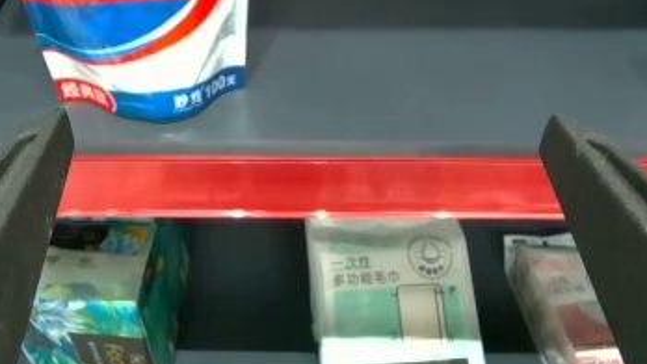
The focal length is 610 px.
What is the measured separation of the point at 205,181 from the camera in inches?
13.77

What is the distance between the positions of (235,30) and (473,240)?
0.539 meters

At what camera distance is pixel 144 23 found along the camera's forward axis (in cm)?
33.2

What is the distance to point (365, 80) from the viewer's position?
1.353 ft

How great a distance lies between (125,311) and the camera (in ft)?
1.666

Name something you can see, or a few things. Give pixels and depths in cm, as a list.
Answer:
- lower-tier goods [402,318]: 64.9 cm

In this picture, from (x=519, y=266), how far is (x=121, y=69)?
581mm

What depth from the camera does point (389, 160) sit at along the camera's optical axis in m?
0.356

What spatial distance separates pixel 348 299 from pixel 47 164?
563mm

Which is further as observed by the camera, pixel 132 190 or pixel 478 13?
pixel 478 13

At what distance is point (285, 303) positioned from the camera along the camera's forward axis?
72.8 cm

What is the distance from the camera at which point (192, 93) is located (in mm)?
361

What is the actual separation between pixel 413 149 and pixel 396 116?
0.032 m

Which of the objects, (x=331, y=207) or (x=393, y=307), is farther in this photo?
(x=393, y=307)

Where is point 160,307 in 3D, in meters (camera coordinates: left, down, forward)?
(0.162, 0.125, 0.590)

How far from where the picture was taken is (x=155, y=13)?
0.332 meters

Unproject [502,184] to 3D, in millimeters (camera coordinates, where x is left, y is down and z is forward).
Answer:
(-102, 2, 364)

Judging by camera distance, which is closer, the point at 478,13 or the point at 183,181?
the point at 183,181
